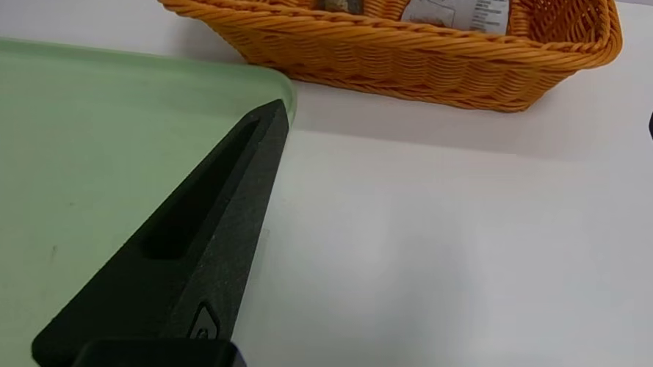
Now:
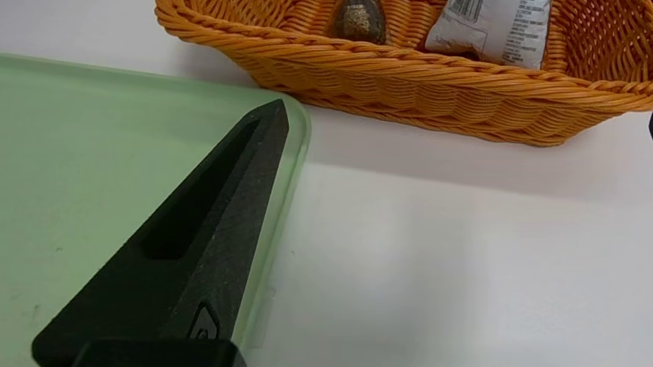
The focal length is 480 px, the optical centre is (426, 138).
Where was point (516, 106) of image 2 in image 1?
[480, 69]
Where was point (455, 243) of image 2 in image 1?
[429, 194]
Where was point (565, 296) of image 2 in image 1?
[528, 236]
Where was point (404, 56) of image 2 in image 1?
[377, 24]
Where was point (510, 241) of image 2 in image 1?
[479, 192]
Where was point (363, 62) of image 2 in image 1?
[341, 29]
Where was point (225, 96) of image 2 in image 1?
[218, 73]
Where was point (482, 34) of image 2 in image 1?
[450, 11]
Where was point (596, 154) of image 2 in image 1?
[557, 118]
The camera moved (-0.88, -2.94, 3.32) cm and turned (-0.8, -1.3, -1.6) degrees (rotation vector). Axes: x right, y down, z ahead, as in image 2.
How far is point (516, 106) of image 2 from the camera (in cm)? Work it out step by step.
Same point in image 1: (480, 69)
Lens distortion: small
Without the rotation = (480, 69) rotated by (0.8, 1.3, 1.6) degrees = (493, 64)
Parallax in y = 64 - 106 = -42 px
Pixels from centre = 64 - 138 = -74 px
Depth = (focal length * move down - pixels from centre * move ahead) / parallax = (480 * (-2.94) - (-74) * 3.32) / (-42) = (-1411.2 - (-245.68)) / (-42) = -1165.52 / (-42) = 27.8 cm
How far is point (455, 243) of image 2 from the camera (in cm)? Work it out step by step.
Same point in image 1: (429, 194)
Lens distortion: small
Without the rotation = (429, 194) rotated by (0.8, 1.3, 1.6) degrees = (438, 187)
Parallax in y = 187 - 243 = -56 px
Pixels from centre = 187 - 138 = 49 px
Depth = (focal length * move down - pixels from centre * move ahead) / parallax = (480 * (-2.94) - 49 * 3.32) / (-56) = (-1411.2 - 162.68) / (-56) = -1573.88 / (-56) = 28.1 cm
